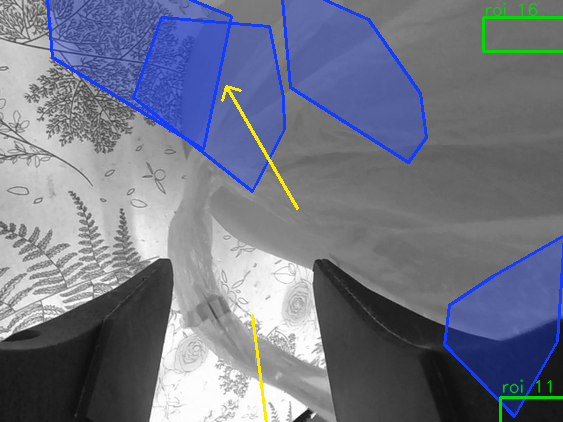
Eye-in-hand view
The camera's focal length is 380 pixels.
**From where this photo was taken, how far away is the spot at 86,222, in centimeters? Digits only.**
18.6

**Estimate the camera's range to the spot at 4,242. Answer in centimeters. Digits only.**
16.0

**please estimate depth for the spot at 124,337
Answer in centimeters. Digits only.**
8.5

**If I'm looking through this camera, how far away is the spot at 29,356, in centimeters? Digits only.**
4.8

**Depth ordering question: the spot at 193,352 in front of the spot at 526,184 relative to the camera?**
Nope.

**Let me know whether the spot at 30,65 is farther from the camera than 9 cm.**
Yep.

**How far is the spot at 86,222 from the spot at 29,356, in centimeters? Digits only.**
15.4

